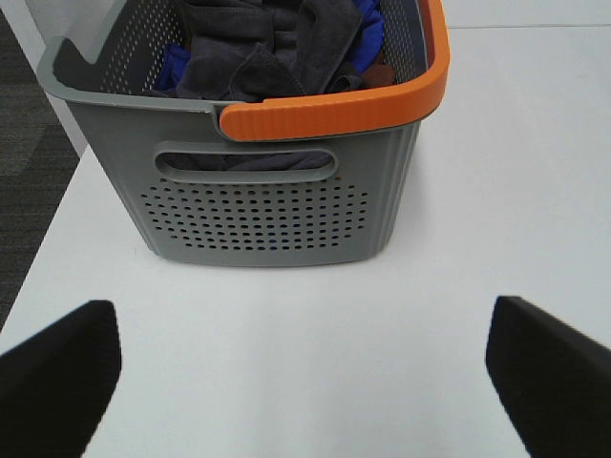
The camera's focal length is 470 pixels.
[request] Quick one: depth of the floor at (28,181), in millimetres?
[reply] 1478 mm.
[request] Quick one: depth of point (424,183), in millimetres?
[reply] 487 mm.
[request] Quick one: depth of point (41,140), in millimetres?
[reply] 1598 mm.
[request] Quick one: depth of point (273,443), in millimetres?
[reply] 329 mm.
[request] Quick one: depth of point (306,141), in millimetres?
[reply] 290 mm.
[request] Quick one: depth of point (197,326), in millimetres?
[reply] 388 mm.
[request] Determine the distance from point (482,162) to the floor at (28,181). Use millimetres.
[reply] 1429 mm.
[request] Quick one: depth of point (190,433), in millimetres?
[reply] 334 mm.
